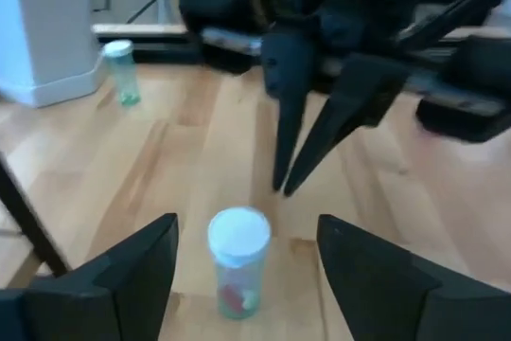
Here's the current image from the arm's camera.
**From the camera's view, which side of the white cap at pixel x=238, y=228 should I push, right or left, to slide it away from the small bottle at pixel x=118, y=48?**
left

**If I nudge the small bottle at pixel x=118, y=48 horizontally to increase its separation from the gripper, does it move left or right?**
left

